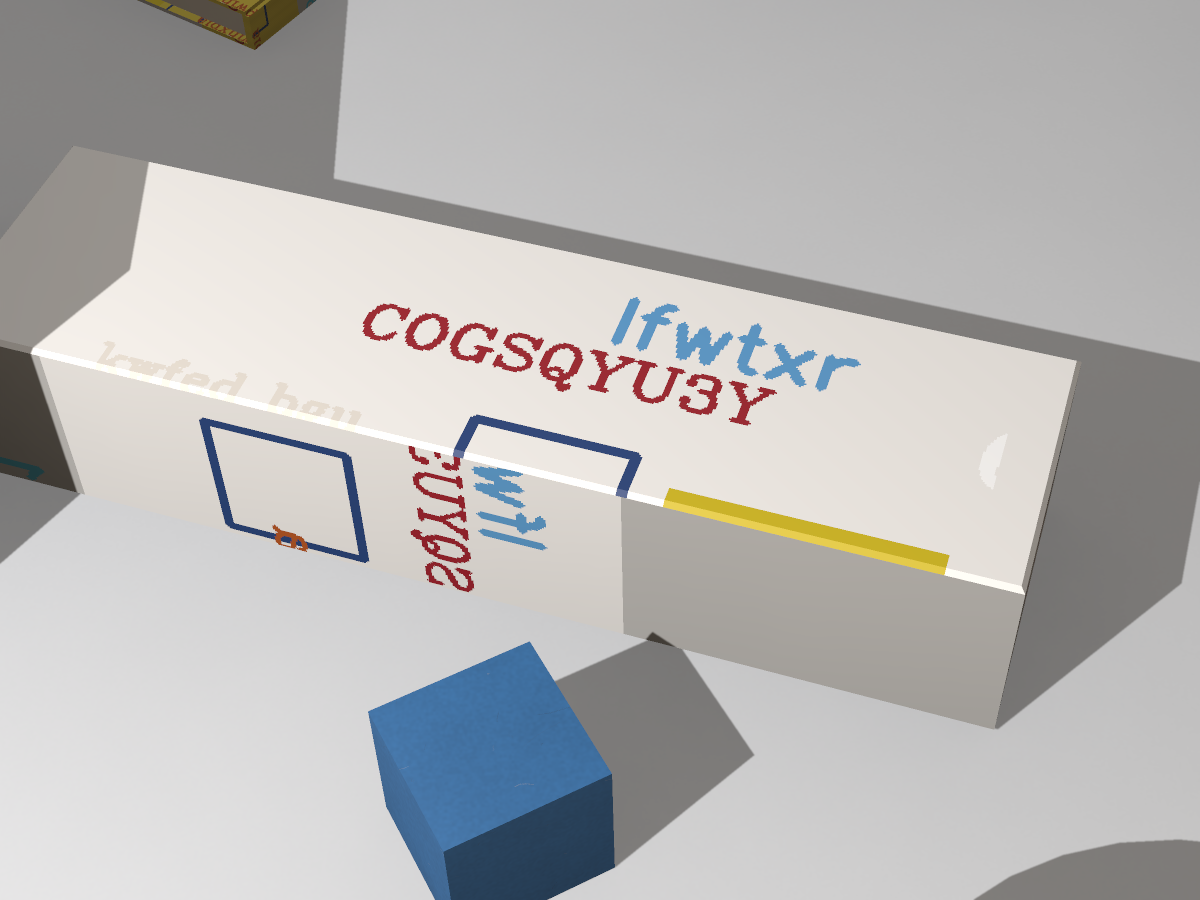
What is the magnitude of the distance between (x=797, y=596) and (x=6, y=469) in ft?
0.479

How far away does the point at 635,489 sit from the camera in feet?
0.996

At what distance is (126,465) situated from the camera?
342mm

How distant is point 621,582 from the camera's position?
0.320m

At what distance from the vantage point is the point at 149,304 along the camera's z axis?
33.3cm

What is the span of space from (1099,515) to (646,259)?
0.102m

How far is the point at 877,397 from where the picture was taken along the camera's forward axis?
0.315 m

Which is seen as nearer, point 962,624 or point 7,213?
point 962,624

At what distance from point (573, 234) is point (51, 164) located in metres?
0.112

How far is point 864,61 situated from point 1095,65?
50 mm

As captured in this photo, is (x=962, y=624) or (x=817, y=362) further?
(x=817, y=362)

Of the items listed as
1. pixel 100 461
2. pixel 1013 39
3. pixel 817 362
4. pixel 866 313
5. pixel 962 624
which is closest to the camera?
pixel 962 624

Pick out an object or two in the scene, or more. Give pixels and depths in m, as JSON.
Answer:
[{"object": "cube", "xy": [496, 783], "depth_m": 0.282}]

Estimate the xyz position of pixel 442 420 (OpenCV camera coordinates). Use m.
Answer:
(-0.025, -0.005, 0.314)

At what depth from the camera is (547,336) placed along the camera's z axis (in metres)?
0.326

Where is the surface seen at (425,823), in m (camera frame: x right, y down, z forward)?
(-0.025, 0.053, 0.280)

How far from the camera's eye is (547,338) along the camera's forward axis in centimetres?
32.5

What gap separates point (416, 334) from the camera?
32.7cm
